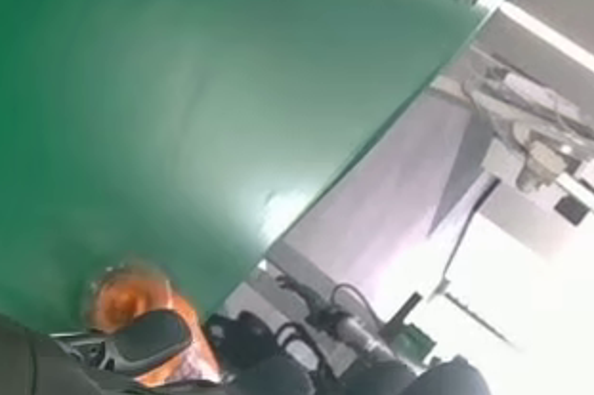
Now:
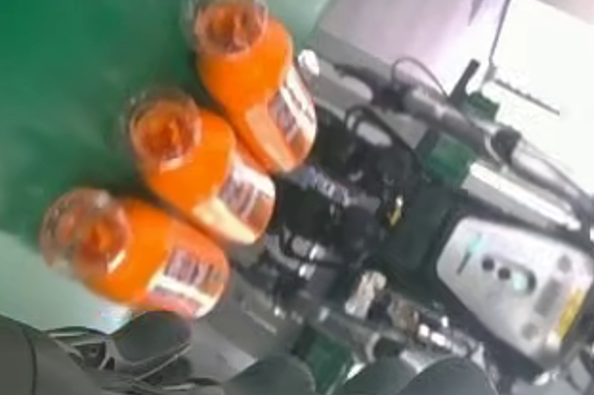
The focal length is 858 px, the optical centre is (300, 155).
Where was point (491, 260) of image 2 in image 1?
out of view
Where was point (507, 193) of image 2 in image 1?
out of view
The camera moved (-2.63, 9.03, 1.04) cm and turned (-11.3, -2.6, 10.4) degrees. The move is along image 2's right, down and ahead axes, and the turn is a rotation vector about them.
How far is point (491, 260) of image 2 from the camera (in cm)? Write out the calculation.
Same point in image 1: out of view, so can't triangulate
Estimated depth ~ 162.6 cm
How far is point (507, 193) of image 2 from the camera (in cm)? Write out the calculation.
Same point in image 1: out of view, so can't triangulate
Estimated depth ~ 171.9 cm
